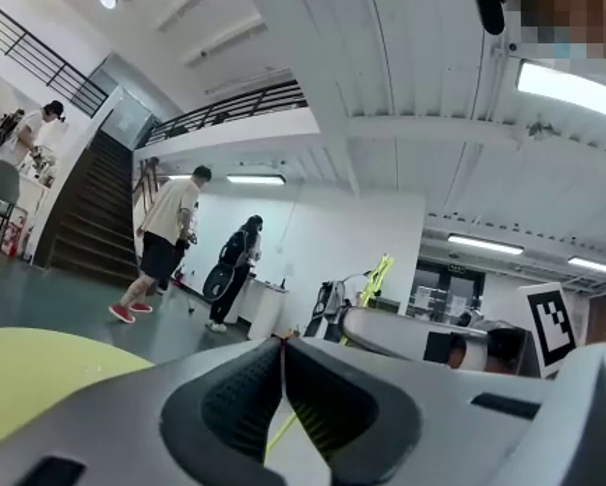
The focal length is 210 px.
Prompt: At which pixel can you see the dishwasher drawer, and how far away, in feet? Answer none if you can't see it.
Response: none

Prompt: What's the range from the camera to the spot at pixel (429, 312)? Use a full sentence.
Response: Relative to the camera, the spot at pixel (429, 312) sits at a depth of 14.0 feet.

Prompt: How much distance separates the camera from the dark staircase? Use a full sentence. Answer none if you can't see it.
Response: The image puts the dark staircase at a depth of 7.0 feet.

